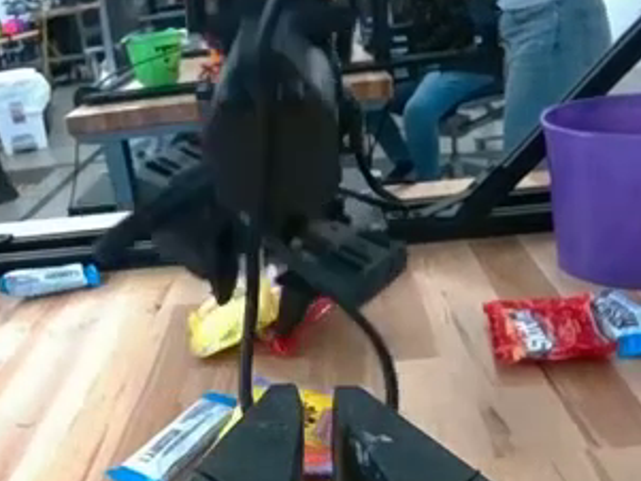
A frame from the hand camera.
Figure out whether point (x=614, y=341) or point (x=578, y=118) is nearer the camera. Answer: point (x=614, y=341)
So how far away from us is point (x=473, y=399) in this picture? Answer: 40.8 centimetres
Does point (x=480, y=396) or point (x=243, y=479) sit farther from the camera? Answer: point (x=480, y=396)
Point (x=290, y=192) is how far from the camera? Answer: 30.5 centimetres
